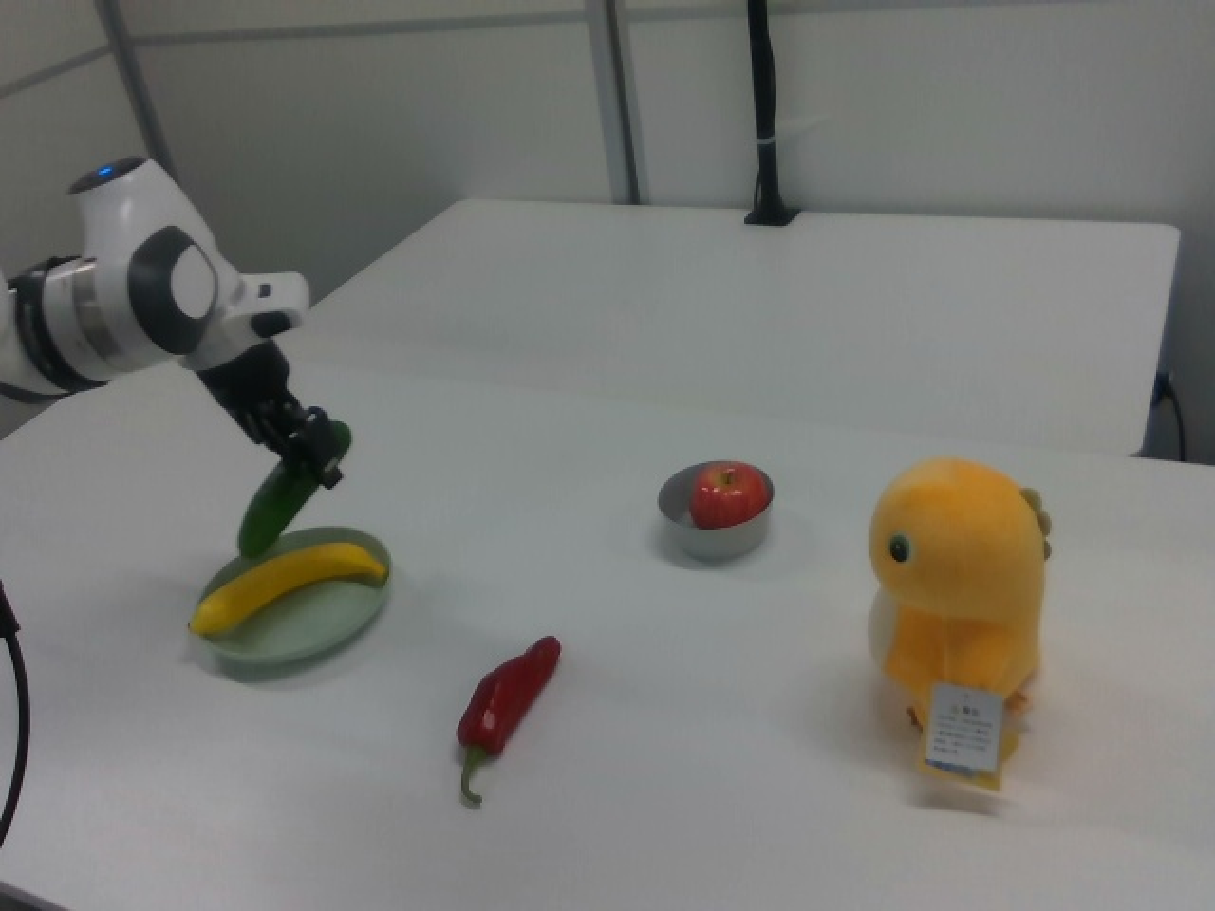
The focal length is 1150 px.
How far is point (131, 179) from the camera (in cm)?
90.9
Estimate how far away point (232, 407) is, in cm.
105.0
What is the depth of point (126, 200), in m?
0.904
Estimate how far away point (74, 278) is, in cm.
87.8
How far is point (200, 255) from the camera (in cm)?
93.0
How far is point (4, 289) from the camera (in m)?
0.690
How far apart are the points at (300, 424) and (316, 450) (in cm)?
3.5
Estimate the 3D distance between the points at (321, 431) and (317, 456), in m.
0.025
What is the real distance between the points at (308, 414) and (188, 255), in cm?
20.0
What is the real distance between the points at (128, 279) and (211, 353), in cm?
14.4
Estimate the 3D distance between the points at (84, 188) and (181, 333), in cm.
14.3
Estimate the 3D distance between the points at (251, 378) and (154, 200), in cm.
18.2
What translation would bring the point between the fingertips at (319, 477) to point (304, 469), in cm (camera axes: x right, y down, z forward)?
-1.9, -0.7, 1.3
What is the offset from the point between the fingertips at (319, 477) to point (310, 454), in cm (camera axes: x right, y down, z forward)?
0.5, -2.3, -5.7
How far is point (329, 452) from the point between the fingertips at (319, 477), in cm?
7.3
